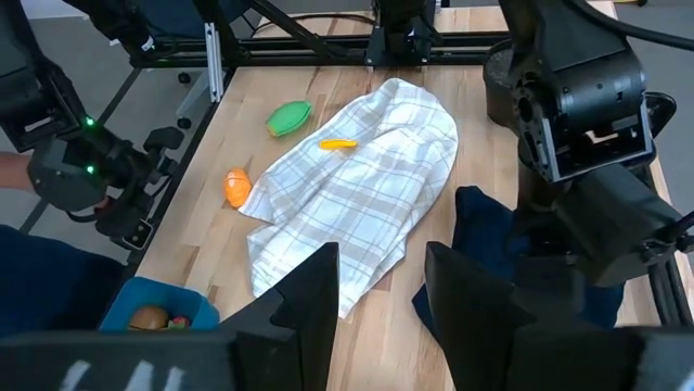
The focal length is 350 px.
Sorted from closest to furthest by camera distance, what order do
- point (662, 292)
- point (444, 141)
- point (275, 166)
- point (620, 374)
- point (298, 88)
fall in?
point (620, 374) → point (662, 292) → point (444, 141) → point (275, 166) → point (298, 88)

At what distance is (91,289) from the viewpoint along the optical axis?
0.617 m

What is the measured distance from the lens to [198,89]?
202.8 centimetres

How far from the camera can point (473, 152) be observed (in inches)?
22.52

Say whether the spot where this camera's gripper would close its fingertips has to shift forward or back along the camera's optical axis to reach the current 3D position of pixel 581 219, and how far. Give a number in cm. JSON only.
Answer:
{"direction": "forward", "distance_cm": 15.2}

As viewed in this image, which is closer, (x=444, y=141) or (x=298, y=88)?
(x=444, y=141)

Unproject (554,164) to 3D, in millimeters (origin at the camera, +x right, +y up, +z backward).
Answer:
(149, 23, -258)

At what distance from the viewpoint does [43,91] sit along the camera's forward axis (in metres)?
0.373

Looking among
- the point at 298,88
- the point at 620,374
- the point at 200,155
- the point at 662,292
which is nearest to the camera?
the point at 620,374

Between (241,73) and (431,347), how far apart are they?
67.1 cm

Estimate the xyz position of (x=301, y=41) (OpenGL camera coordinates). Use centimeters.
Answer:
(-10.1, 30.6, -69.8)

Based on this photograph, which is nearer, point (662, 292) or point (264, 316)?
point (264, 316)

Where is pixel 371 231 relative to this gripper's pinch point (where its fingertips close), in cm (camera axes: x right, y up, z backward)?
(1.6, -3.2, -38.8)

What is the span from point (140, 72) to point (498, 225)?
105.94 inches

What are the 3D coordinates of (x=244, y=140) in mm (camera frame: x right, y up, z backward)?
(-207, 105, -671)

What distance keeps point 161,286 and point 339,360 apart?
0.257 m

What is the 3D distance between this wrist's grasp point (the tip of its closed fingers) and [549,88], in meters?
0.213

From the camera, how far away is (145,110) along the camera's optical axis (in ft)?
7.140

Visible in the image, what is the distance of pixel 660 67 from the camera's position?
156.5cm

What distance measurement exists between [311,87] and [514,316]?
708mm

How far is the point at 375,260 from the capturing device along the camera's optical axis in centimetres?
47.1

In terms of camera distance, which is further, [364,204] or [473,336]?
[364,204]

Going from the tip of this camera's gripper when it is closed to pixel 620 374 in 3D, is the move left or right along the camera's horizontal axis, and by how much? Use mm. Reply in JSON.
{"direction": "right", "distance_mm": 19}

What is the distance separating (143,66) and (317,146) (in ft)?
1.803

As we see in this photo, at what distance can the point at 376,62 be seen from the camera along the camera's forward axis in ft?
2.267

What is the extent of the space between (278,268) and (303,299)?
44.6cm

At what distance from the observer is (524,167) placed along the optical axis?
0.313 meters
